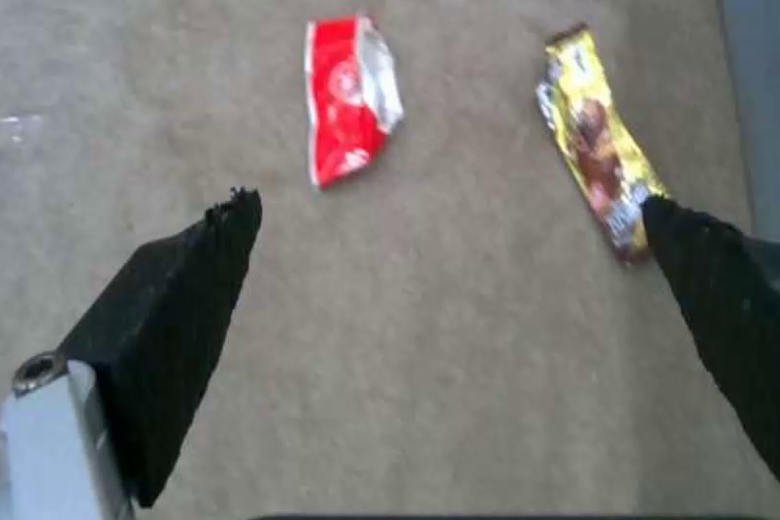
The red snack packet — how wide is it in reality?
(A) 4.6 centimetres (B) 20.7 centimetres (C) 9.8 centimetres
(C) 9.8 centimetres
Estimate the distance from the camera to the red snack packet.
(A) 11.9 centimetres (B) 23.9 centimetres (C) 47.9 centimetres (D) 5.9 centimetres
(C) 47.9 centimetres
